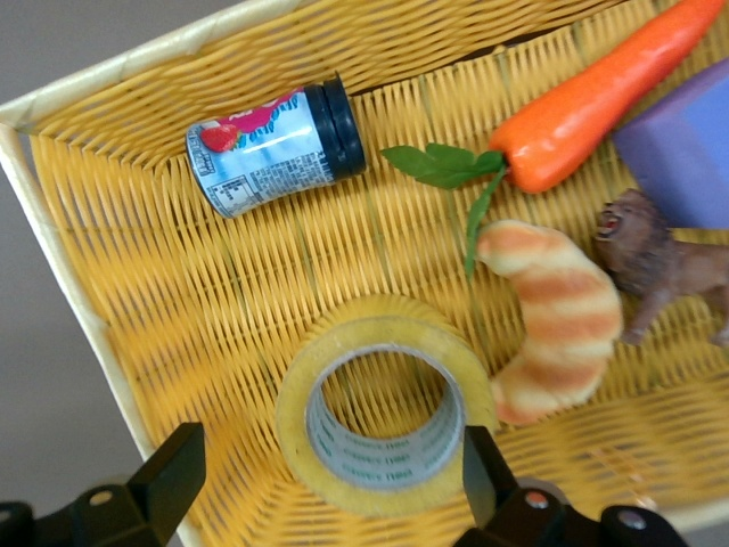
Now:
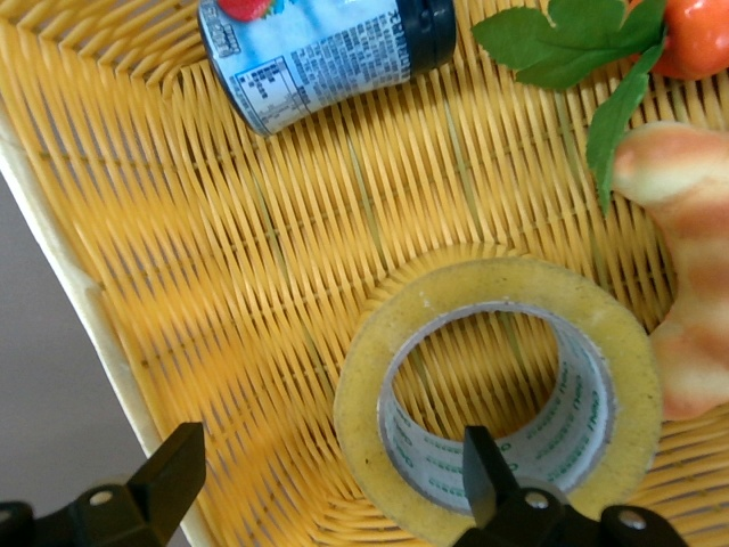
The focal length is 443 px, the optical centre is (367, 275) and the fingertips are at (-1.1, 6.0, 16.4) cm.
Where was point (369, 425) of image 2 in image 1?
[299, 426]
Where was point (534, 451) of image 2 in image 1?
[421, 446]
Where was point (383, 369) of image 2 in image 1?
[308, 388]
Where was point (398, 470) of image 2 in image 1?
[318, 457]
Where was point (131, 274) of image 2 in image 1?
[129, 313]
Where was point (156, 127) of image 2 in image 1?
[149, 200]
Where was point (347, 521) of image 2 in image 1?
[288, 498]
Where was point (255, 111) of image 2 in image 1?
[224, 207]
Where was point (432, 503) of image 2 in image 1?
[342, 481]
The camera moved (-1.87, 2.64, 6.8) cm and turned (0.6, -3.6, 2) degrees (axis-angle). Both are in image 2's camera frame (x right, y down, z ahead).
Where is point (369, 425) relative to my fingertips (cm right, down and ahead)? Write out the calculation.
Match in image 1: (299, 426)
Lens distortion: small
Corrected for the turn = (299, 426) rotated by (-0.6, 3.6, -2) degrees = (332, 432)
Disparity in x = 332 - 369 = -37 px
Pixels from centre = 332 - 367 = -35 px
Depth = (focal length * move right - pixels from centre * move ahead) / disparity = (443 * (-1.87) - (-35) * 6.8) / (-37) = (-828.41 - (-238)) / (-37) = -590.41 / (-37) = 16.0 cm
Right of the camera = (x - centre x) * depth / focal length = (369 - 367) * 16.0 / 443 = 0.1 cm
Down from the camera = (y - centre y) * depth / focal length = (425 - 275) * 16.0 / 443 = 5.4 cm
Offset = (right, down, depth) - fingertips = (0.1, 5.4, 16.0) - (-1.1, 6.0, 16.4) = (1.2, -0.6, -0.4) cm
Between the fingers? yes
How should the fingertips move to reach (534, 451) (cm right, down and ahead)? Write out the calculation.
Match in image 1: (421, 446)
Lens distortion: small
Corrected for the turn = (421, 446) rotated by (-0.6, 3.6, -2) degrees = (456, 451)
Disparity in x = 456 - 534 = -78 px
Pixels from centre = 456 - 367 = 89 px
Depth = (focal length * move right - pixels from centre * move ahead) / disparity = (443 * (-1.87) - 89 * 6.8) / (-78) = (-828.41 - 605.2) / (-78) = -1433.61 / (-78) = 18.4 cm
Right of the camera: about 7.0 cm
Down from the camera: about 7.4 cm
Offset = (right, down, depth) - fingertips = (7.0, 7.4, 18.4) - (-1.1, 6.0, 16.4) = (8.1, 1.4, 2.0) cm
Between the fingers? no
